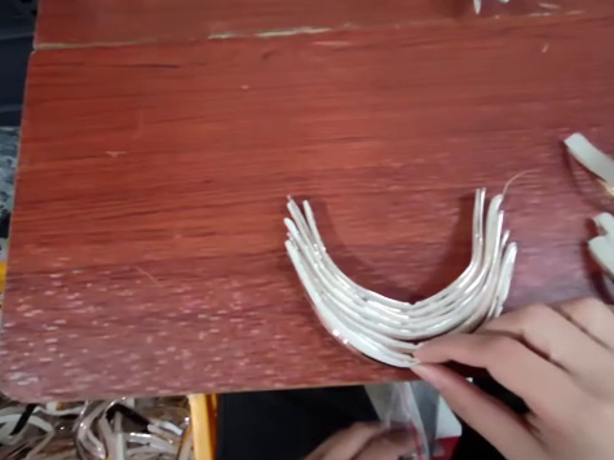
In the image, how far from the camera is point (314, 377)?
0.20 metres

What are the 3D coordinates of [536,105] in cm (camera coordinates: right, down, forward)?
(13.8, -9.9, 25.3)

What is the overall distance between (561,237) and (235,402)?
12.89 inches

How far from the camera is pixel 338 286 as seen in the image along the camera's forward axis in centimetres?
20.1

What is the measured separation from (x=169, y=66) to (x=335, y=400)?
0.37 m

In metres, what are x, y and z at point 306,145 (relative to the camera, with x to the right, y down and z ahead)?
(0.000, -0.066, 0.249)

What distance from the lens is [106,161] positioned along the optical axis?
248 mm

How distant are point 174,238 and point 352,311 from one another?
11.2 cm

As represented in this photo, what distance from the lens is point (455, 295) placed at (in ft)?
0.65

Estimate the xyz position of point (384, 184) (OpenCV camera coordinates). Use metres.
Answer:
(0.044, -0.034, 0.237)

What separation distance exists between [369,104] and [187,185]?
0.13 meters

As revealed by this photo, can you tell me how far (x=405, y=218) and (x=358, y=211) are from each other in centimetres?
2.7

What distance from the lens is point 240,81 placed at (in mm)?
267

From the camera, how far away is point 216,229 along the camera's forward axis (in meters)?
0.23

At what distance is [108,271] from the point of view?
8.67 inches

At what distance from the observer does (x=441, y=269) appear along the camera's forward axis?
0.22 metres

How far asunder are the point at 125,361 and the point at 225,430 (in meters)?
0.24

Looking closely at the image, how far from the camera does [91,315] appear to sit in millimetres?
208
